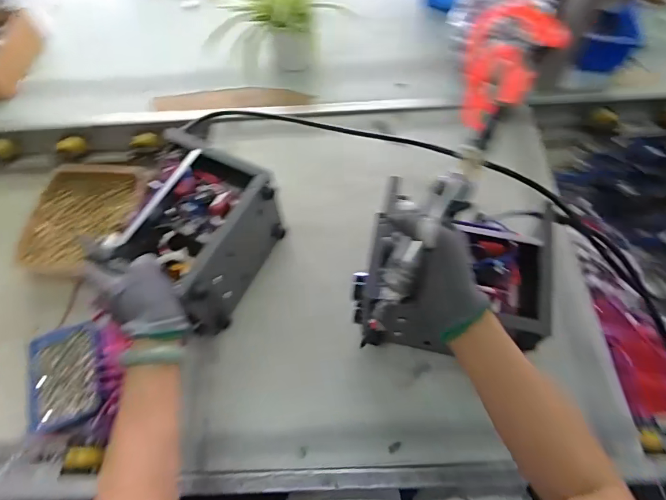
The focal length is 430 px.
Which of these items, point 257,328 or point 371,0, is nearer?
point 257,328

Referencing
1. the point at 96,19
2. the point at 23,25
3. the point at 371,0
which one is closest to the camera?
the point at 23,25

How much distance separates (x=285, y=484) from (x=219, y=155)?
440 millimetres

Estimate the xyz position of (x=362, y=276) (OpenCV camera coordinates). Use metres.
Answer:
(0.034, 0.031, 0.502)

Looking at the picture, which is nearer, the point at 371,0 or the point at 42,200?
the point at 42,200

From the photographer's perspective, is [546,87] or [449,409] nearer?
[449,409]

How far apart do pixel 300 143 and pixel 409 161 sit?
0.204 meters

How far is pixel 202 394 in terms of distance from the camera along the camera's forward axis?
58.9 cm

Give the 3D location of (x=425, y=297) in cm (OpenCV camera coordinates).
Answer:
(9.8, 5.0, 45.0)

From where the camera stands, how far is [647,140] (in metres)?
0.767

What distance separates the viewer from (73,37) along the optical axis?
1.184 metres

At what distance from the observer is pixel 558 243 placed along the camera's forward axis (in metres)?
0.656

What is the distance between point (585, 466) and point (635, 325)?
0.374 metres

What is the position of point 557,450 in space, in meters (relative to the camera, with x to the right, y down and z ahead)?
(0.204, 0.182, 0.388)

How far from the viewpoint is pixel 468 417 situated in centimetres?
54.2

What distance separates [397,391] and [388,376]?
0.081 ft

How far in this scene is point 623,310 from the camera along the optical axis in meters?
0.668

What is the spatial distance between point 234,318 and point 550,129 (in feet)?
2.410

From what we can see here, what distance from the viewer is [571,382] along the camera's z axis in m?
0.571

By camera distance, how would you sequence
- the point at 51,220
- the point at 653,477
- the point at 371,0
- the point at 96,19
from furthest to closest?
1. the point at 96,19
2. the point at 371,0
3. the point at 51,220
4. the point at 653,477

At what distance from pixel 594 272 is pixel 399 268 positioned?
426 millimetres

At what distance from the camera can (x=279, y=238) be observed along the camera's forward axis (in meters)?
0.684

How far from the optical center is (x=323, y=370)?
62.6cm
